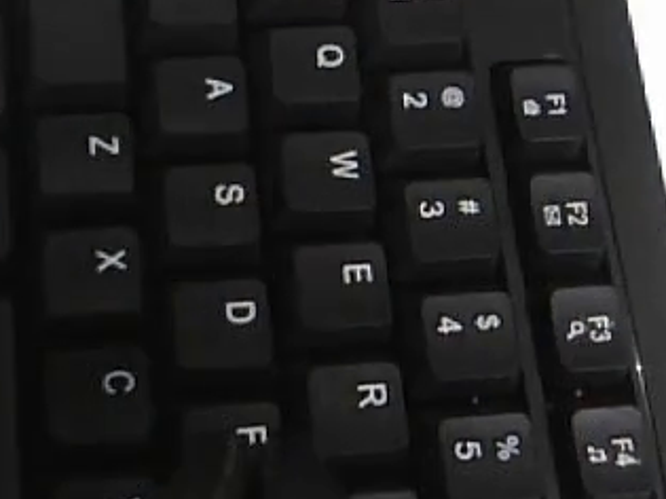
<question>the depth at the point at (453,68)?</question>
<answer>About 177mm.</answer>
<question>Say the depth of the point at (413,43).</question>
<answer>Roughly 175mm.</answer>
<question>Find the real distance, not the image one, between the point at (115,343) and the point at (516,402).</question>
<answer>Roughly 62mm.</answer>
<question>The point at (60,117) — depth?</question>
<answer>Maybe 160mm.</answer>
<question>Along the viewing direction, how far away is the point at (41,60)?</question>
<answer>Around 162mm.</answer>
<question>Estimate the distance that separates the point at (413,43) and the point at (41,60).</question>
<answer>I'd say 61mm.</answer>
<question>How far do you reckon the point at (102,447) is from the point at (60,117)?</question>
<answer>Around 52mm, point to point.</answer>
